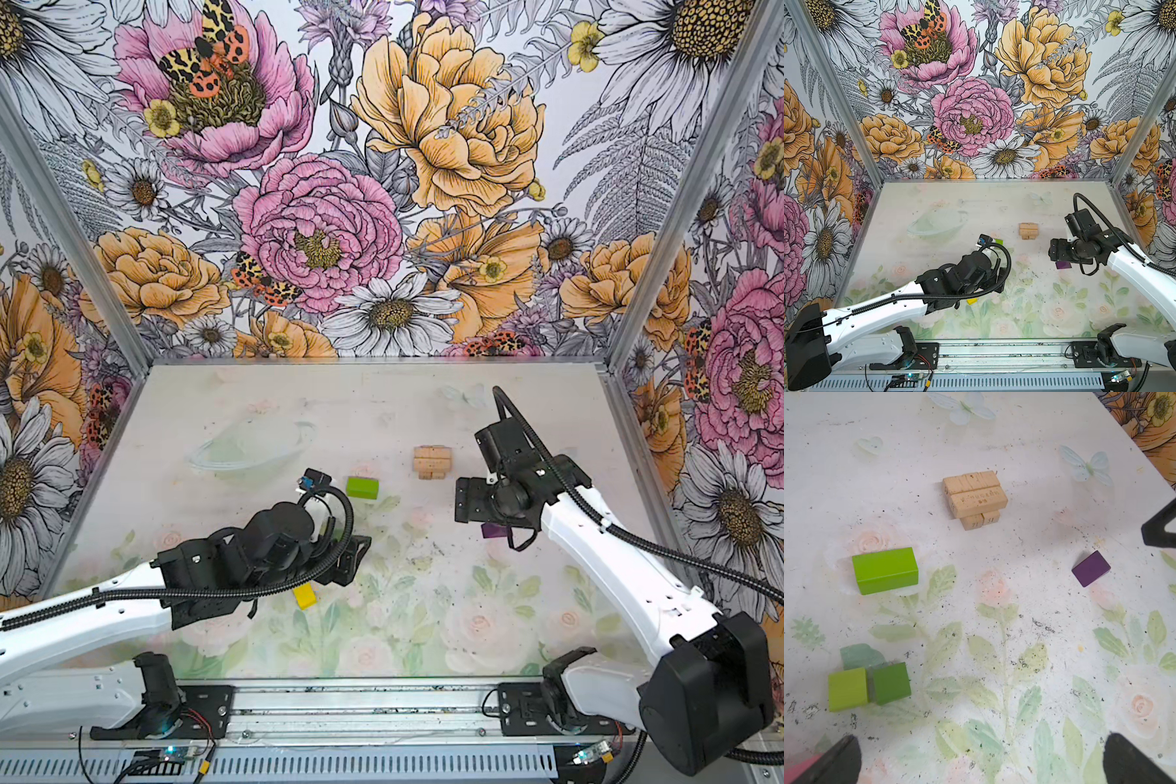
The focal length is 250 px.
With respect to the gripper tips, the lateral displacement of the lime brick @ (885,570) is 97 millimeters left.
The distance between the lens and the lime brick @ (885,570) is 255 millimeters.
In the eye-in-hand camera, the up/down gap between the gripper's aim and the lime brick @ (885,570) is 5 millimeters up.
